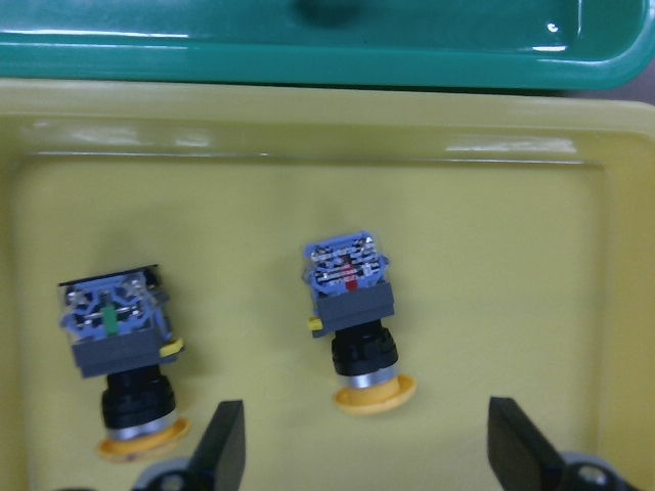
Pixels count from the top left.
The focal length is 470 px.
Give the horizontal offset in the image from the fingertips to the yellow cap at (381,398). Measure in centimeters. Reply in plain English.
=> Roughly 1.0 centimeters to the right for the yellow cap at (381,398).
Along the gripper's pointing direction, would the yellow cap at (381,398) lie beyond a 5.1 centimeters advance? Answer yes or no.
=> No
